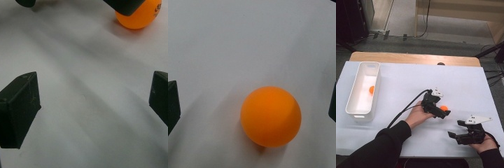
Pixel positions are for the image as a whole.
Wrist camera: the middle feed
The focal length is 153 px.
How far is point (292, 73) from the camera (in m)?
0.16
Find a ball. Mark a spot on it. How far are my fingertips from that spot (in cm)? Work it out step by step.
Where the fingertips would meet: pixel (251, 86), depth ≈ 11.2 cm
Ball: pixel (271, 116), depth ≈ 8.7 cm
Forward = object depth − fingertip depth = 8.7 − 11.2 = -2.5 cm
Right of the fingertips ≈ 0.9 cm
Down from the fingertips ≈ 1.7 cm
Total distance = √(forward² + right² + down²) = √((-2.5)² + 0.9² + 1.7²) = 3.2 cm
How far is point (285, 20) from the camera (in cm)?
20.2
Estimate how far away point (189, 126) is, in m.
0.11
